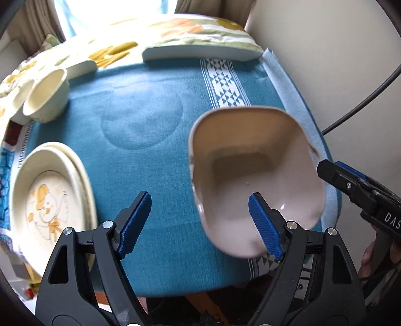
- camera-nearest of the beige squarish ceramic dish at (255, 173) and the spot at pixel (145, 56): beige squarish ceramic dish at (255, 173)
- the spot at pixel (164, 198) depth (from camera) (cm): 17.2
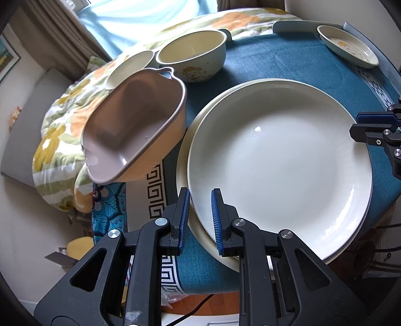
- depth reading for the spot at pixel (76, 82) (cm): 90.4
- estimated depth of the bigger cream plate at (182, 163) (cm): 12.3
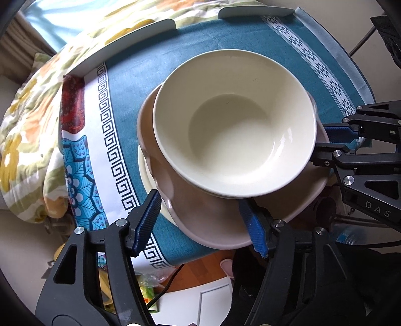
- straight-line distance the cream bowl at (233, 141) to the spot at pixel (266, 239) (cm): 9.2
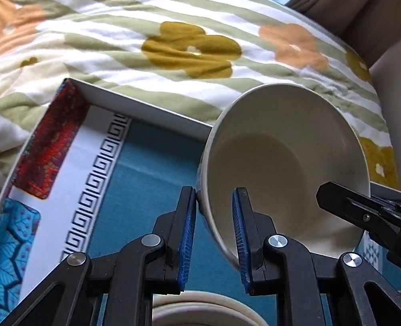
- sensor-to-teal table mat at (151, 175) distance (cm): 29.4
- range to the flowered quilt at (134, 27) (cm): 60.5
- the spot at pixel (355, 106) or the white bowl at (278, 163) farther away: spot at pixel (355, 106)
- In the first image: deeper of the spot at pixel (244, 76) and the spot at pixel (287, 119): spot at pixel (244, 76)
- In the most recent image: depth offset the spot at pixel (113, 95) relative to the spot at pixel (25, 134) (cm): -14.6
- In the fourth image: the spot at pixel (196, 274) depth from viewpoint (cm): 26.1
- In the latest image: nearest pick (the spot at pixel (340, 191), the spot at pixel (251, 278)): spot at pixel (251, 278)
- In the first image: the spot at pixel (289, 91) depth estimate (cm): 22.7
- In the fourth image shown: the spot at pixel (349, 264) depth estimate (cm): 6.3
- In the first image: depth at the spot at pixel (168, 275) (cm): 13.5
